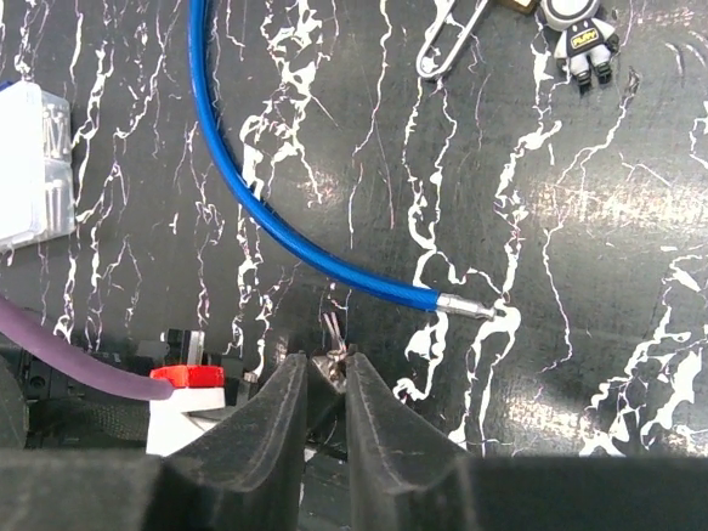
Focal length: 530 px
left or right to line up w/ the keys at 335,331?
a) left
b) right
b) right
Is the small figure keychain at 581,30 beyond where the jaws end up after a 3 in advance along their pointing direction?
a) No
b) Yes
b) Yes
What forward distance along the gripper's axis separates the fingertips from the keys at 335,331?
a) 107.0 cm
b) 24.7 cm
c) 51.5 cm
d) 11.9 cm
d) 11.9 cm
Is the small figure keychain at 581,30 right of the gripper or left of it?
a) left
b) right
b) right
